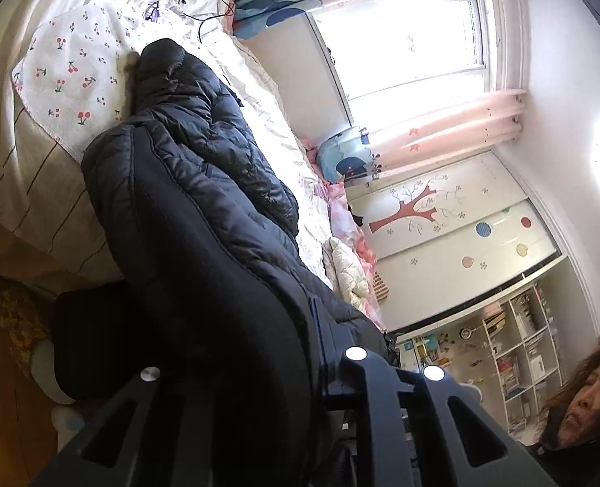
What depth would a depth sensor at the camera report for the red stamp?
I can't spot any red stamp.
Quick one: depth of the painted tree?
1.99 m
